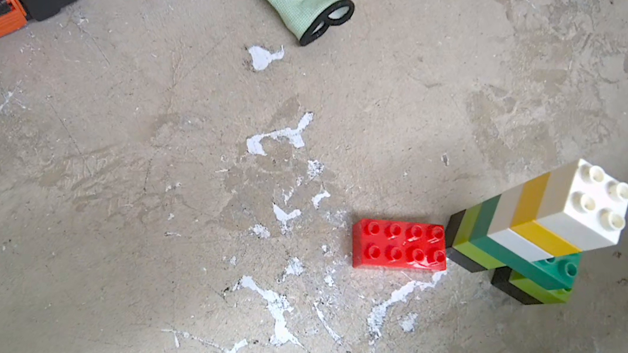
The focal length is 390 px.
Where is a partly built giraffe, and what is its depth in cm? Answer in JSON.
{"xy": [527, 227], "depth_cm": 22.2}
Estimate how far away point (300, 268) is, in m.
0.288
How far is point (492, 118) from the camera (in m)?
0.340
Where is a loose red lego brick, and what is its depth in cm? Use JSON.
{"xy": [398, 242], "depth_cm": 28.3}
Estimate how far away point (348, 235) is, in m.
0.299
